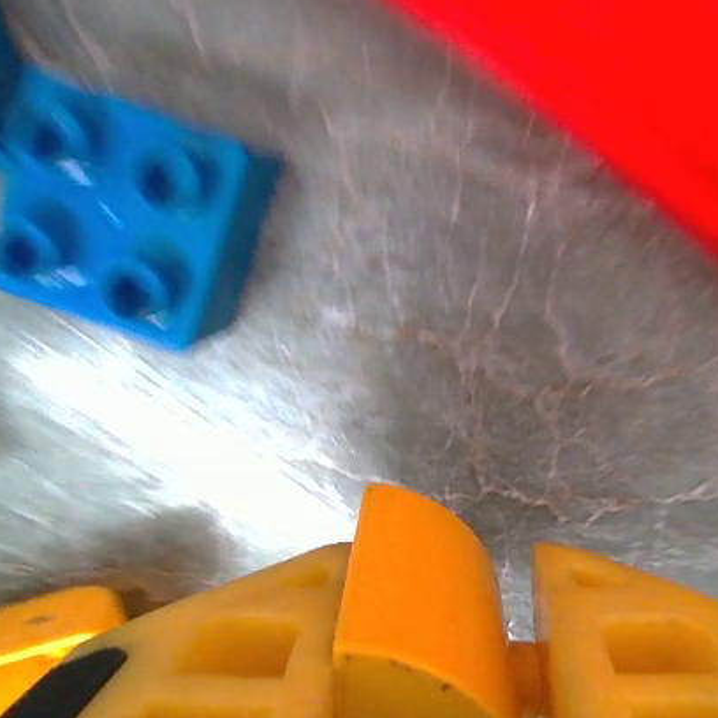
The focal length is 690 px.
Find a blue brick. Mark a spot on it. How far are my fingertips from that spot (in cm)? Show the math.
Where the fingertips would meet: at (455, 577), depth ≈ 9.3 cm
Blue brick: at (134, 208), depth ≈ 9.5 cm
Ahead = object depth - fingertip depth = 9.5 - 9.3 = 0.2 cm
Right of the fingertips ≈ -4.5 cm
Down from the fingertips ≈ -5.0 cm
Total distance = sqrt(ahead^2 + right^2 + down^2) = sqrt(0.2^2 + (-4.5)^2 + (-5.0)^2) = 6.7 cm
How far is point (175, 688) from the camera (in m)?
0.058
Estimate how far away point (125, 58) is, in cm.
11.1
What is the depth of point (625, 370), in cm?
11.6
